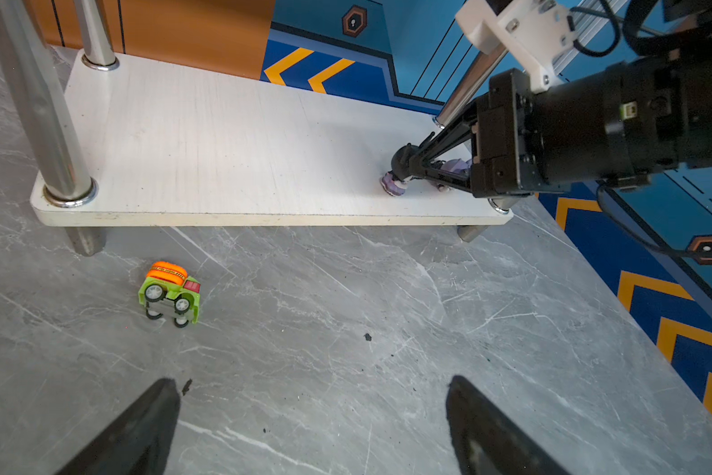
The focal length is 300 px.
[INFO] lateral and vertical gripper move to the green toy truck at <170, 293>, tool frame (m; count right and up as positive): -0.107, -0.064
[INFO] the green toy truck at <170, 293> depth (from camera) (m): 0.234
